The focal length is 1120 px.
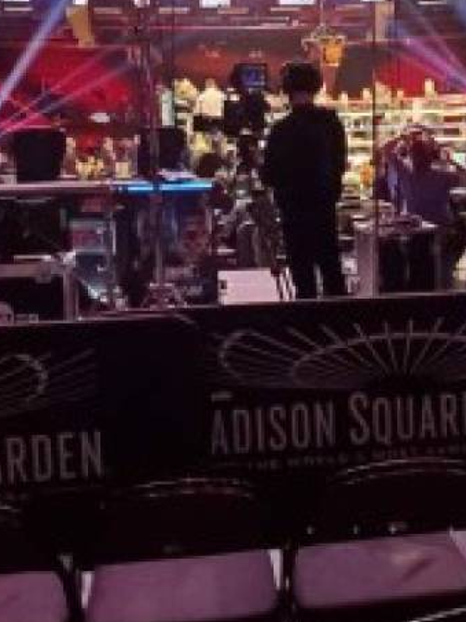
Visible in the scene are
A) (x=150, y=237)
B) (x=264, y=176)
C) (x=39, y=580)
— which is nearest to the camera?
(x=39, y=580)

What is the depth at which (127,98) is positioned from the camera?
74.9 feet

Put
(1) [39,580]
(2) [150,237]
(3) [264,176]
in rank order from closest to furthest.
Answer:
(1) [39,580], (3) [264,176], (2) [150,237]

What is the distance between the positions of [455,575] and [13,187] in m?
4.70

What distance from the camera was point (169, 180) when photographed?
7.59 meters

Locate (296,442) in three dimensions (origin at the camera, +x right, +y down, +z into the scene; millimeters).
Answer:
(167, 344, 2959)

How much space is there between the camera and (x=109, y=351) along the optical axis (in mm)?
2841

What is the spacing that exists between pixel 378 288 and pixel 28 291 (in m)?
2.17

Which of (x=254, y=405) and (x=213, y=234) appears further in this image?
(x=213, y=234)

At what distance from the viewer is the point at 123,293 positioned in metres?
7.59

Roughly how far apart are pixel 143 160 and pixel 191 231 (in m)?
0.57

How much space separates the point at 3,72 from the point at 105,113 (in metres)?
2.22

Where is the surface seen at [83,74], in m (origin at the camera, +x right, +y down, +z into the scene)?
(-3.07, -4.83, 22.87)

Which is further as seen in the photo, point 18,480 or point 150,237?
point 150,237

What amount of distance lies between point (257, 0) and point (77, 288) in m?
17.3

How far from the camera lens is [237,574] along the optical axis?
2.69 m

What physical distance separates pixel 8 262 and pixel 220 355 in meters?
3.49

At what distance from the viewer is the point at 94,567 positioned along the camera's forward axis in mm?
2811

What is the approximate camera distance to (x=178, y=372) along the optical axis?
2.86 metres

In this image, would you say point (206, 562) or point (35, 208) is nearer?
point (206, 562)

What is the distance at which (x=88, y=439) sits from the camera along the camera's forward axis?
2885 mm

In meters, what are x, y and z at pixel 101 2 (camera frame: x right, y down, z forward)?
(-2.54, -5.92, 21.33)

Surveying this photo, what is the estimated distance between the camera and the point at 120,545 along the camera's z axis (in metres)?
2.61
